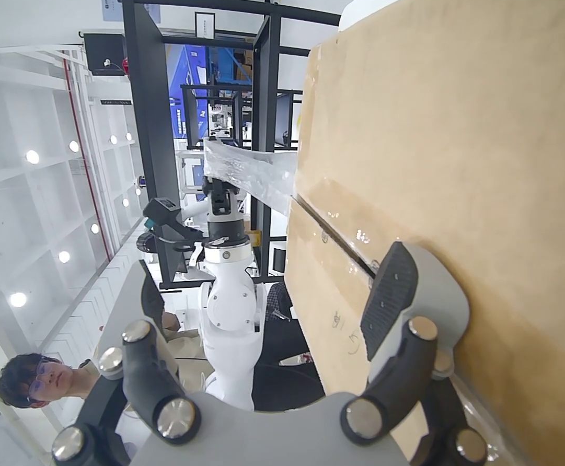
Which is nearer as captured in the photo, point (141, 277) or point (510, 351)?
point (510, 351)

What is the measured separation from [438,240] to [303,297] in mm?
164

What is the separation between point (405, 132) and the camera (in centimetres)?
10.1

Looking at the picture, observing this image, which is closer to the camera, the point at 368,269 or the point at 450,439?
the point at 450,439

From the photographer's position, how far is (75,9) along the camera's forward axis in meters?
3.038

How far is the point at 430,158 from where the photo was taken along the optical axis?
3.54 inches

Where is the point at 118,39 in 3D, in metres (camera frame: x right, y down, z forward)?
(-2.282, -2.671, 3.295)

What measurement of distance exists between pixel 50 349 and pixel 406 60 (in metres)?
5.799

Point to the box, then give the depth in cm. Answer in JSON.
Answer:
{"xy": [453, 142], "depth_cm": 8.1}

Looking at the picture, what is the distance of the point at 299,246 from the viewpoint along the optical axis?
242mm

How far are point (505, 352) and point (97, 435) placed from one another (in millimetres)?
115

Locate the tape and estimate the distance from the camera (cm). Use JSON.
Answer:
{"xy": [248, 174], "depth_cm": 31.6}

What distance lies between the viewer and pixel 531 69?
0.191ft

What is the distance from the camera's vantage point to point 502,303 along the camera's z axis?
0.238 ft

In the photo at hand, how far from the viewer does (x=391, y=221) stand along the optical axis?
11.5 cm

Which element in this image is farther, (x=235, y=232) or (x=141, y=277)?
(x=235, y=232)

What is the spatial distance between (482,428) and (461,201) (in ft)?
0.244

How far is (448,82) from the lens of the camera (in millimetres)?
80

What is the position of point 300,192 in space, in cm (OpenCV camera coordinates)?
(1.5, -3.5, 23.3)
